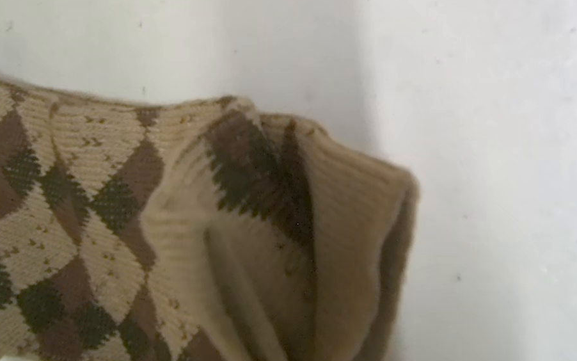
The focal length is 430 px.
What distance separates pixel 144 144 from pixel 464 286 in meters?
0.096

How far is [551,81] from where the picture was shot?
0.289 ft

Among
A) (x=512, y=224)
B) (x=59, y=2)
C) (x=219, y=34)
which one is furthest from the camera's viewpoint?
(x=59, y=2)

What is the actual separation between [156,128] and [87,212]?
3.4cm

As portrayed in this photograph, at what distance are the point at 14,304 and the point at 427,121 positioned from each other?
5.84 inches

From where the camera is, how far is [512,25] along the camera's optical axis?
0.294 ft

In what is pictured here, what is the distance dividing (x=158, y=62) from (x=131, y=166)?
0.030 m

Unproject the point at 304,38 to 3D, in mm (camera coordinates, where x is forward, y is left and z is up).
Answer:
(110, -4, 35)

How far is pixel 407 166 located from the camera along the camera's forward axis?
103mm

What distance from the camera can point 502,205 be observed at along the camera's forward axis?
96 millimetres

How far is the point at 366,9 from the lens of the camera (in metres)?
0.102

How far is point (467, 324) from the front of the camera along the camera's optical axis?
10.3cm

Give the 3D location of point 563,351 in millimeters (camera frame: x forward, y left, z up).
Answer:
(95, -62, -36)

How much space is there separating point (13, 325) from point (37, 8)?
103 mm

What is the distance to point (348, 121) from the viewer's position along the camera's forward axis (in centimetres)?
10.8

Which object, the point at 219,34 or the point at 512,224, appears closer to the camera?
the point at 512,224

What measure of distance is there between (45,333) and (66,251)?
30mm

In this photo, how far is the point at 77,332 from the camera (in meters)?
0.147

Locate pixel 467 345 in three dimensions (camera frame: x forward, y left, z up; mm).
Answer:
(103, -44, -37)

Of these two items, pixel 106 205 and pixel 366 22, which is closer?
pixel 366 22

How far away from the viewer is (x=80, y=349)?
14.8cm

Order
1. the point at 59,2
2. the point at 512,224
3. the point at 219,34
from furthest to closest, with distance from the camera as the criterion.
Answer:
the point at 59,2, the point at 219,34, the point at 512,224
